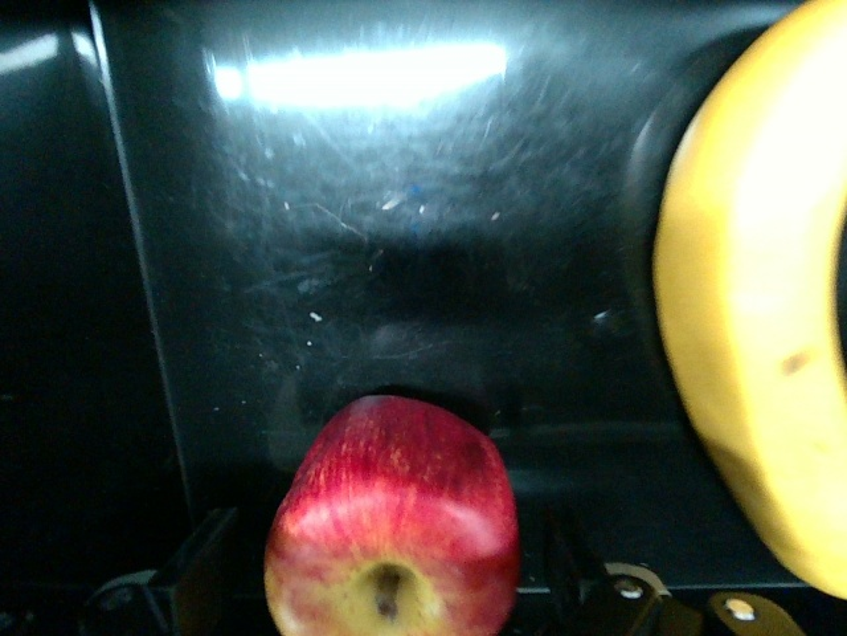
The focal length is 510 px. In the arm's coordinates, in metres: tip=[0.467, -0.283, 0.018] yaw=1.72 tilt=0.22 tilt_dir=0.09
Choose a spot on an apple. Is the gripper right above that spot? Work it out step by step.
Apple: pixel (392, 524)
Where the gripper would land: (395, 517)
Offset right in the image ≈ 0.003 m
Offset up in the image ≈ 0.029 m
Image right, in the arm's axes = (cos(yaw), sin(yaw)) = (cos(1.72), sin(1.72)) = (-0.149, 0.989)
Image up, in the arm's axes = (-sin(yaw), cos(yaw)) = (-0.989, -0.149)
Move = offset right · image right + offset up · image up = 0.003 · (-0.149, 0.989) + 0.029 · (-0.989, -0.149) = (-0.029, -0.001) m
New position = tip + move = (0.467, -0.283) + (-0.029, -0.001) = (0.438, -0.284) m
Length of the move = √((-0.029)² + (-0.001)²) = 0.029 m
Lined up (within 0.02 m)? 0.029 ≥ 0.02, so no
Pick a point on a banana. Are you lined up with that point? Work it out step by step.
Banana: pixel (753, 333)
Where the gripper would land: (395, 517)
Offset right in the image ≈ 0.097 m
Offset up in the image ≈ 0.065 m
Image right, in the arm's axes = (cos(yaw), sin(yaw)) = (cos(1.72), sin(1.72)) = (-0.149, 0.989)
Image up, in the arm's axes = (-sin(yaw), cos(yaw)) = (-0.989, -0.149)
Move = offset right · image right + offset up · image up = 0.097 · (-0.149, 0.989) + 0.065 · (-0.989, -0.149) = (-0.079, 0.086) m
New position = tip + move = (0.467, -0.283) + (-0.079, 0.086) = (0.388, -0.197) m
Length of the move = √((-0.079)² + 0.086²) = 0.117 m
Lined up (within 0.02 m)? 0.117 ≥ 0.02, so no
